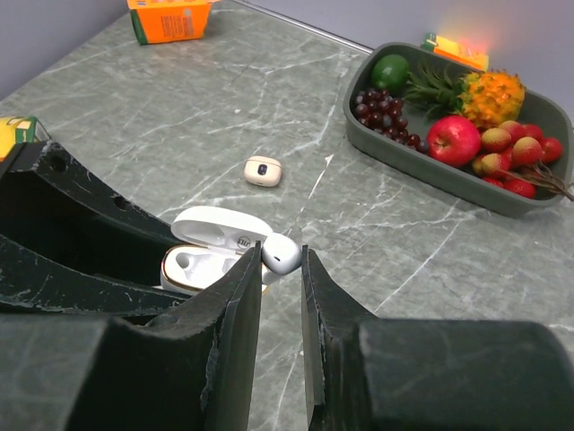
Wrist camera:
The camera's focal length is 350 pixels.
spatial distance pixel column 469, row 92 to pixel column 308, row 265 (cm):
56.8
real distance pixel column 14, row 42 to pixel column 528, row 241 (cm):
86.8
pixel column 14, row 42 depth estimate (cm):
57.0
